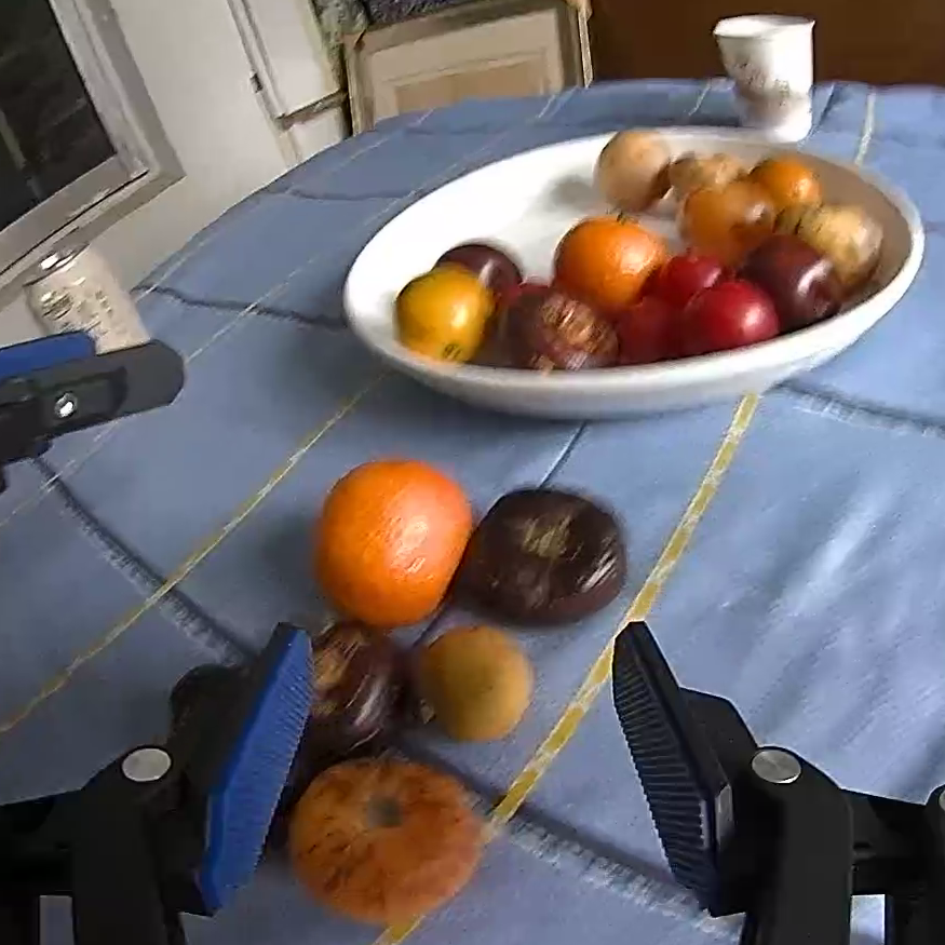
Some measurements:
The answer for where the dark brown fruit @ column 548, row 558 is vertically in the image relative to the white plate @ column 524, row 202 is down.
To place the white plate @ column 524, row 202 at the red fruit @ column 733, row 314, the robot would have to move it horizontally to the right in the image.
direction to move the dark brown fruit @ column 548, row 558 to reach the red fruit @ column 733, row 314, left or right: right
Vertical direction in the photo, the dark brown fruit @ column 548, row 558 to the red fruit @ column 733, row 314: up.
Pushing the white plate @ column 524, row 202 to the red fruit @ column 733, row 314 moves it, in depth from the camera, closer
